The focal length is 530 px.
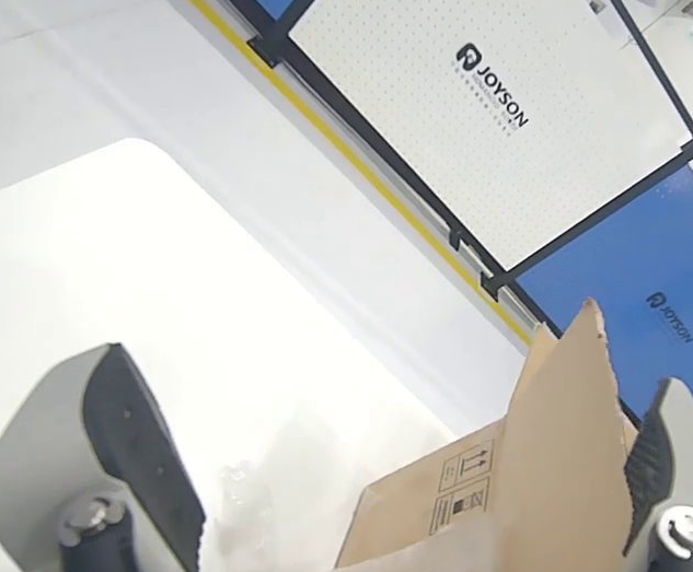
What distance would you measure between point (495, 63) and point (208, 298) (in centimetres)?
204.6

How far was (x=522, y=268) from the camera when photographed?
2.62 meters

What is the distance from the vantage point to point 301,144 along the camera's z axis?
2.13 meters

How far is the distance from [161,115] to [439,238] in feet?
4.64

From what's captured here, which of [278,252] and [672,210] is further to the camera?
[672,210]

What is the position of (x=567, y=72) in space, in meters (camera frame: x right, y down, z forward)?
(0.883, -0.856, 2.122)

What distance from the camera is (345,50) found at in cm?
226.2

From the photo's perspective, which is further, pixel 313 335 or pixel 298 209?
pixel 298 209

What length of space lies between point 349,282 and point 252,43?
116.4 centimetres

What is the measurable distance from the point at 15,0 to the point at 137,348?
1495 millimetres

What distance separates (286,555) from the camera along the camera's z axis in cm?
37.2

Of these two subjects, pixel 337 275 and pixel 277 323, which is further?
pixel 337 275

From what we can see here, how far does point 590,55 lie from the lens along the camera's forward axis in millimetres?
2068

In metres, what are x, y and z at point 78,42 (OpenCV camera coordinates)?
(-0.728, -0.660, 1.556)

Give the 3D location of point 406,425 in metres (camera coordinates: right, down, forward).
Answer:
(0.067, 0.154, 0.561)

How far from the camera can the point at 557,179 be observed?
2.35 meters

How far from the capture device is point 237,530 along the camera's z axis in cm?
35.9

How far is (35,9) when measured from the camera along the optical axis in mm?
1509

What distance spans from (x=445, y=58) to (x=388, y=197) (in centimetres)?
60.3

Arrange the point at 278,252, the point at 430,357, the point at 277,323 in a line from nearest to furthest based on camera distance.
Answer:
the point at 277,323 → the point at 278,252 → the point at 430,357

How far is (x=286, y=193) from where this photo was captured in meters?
1.86

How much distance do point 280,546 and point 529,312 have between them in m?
2.63

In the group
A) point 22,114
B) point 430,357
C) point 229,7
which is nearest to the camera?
point 22,114
